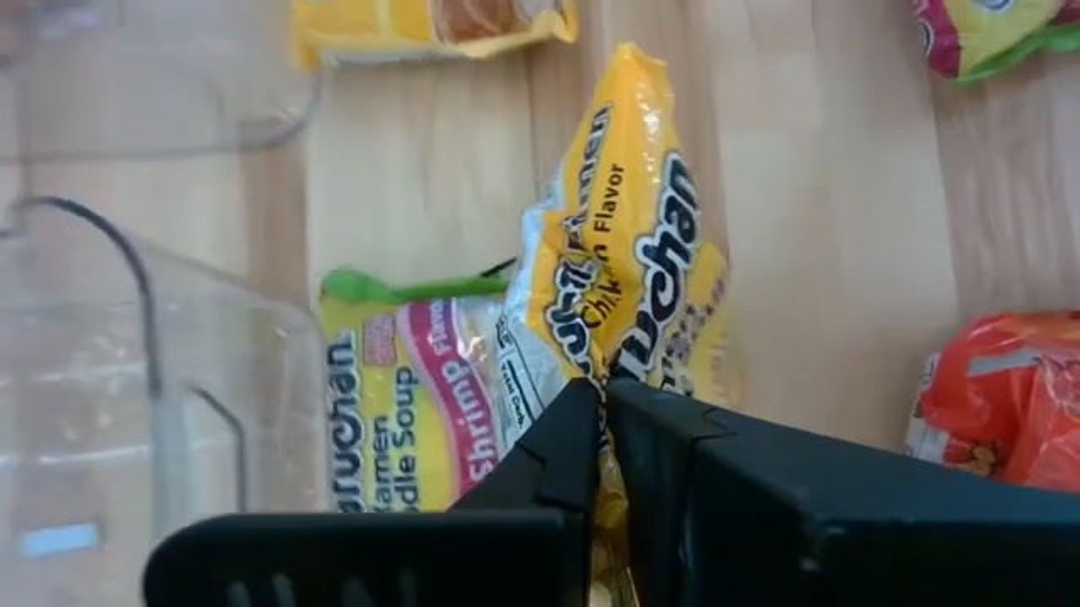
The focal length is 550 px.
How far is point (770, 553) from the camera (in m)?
0.043
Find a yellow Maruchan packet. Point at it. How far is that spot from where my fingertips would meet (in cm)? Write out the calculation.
Where the fingertips would meet: pixel (595, 404), depth ≈ 11.0 cm
Yellow Maruchan packet: pixel (346, 31), depth ≈ 20.7 cm
Forward = object depth − fingertip depth = 20.7 − 11.0 = 9.7 cm
Right of the fingertips ≈ -8.6 cm
Down from the fingertips ≈ -12.5 cm
Total distance = √(forward² + right² + down²) = √(9.7² + (-8.6)² + (-12.5)²) = 18.0 cm
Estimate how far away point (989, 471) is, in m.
0.173
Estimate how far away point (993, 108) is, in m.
0.218
